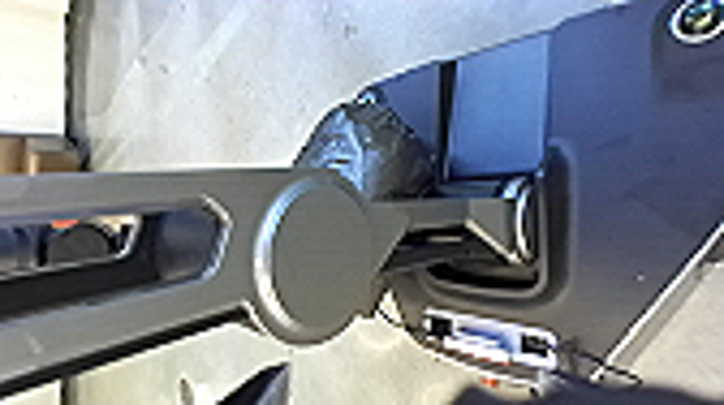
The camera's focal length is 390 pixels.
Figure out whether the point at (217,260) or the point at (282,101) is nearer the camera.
The point at (217,260) is the nearer one.
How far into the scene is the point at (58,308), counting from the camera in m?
Around 0.217 meters.
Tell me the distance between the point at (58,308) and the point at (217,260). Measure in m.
I get 0.087 meters.
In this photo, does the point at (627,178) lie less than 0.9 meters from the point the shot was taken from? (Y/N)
Y.
